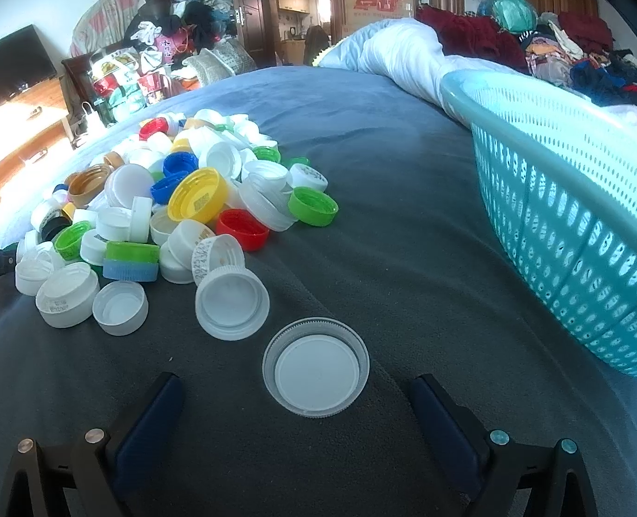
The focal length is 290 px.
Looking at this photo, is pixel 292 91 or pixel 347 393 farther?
pixel 292 91

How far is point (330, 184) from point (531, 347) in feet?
0.586

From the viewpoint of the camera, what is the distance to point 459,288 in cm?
14.2

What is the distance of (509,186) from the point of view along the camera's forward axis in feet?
0.423

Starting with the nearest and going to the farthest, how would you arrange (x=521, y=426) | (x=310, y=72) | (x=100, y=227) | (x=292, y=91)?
(x=521, y=426), (x=100, y=227), (x=292, y=91), (x=310, y=72)

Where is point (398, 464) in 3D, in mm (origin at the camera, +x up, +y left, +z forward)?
(-67, -29, 75)

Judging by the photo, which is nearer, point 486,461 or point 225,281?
point 486,461

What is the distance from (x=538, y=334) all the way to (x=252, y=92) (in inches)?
26.74

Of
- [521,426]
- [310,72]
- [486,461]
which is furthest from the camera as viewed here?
[310,72]

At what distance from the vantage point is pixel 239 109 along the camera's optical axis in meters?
0.450

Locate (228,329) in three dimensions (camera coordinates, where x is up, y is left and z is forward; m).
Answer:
(-0.030, 0.038, 0.113)

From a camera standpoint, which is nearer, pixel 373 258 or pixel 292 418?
pixel 292 418

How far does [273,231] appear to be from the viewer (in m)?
0.165

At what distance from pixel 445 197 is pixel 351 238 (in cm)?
11.0

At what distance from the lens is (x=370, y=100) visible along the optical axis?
1.631 feet

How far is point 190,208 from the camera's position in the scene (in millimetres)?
155

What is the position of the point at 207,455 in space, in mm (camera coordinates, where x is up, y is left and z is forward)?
(-66, 37, 75)

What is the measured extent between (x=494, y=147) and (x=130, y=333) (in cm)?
21.1

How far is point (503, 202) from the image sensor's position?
0.145 metres

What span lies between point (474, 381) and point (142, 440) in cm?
12.7

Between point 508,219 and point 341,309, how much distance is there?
118mm

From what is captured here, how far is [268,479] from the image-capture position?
71 millimetres

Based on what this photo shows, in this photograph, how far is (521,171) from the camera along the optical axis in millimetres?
110
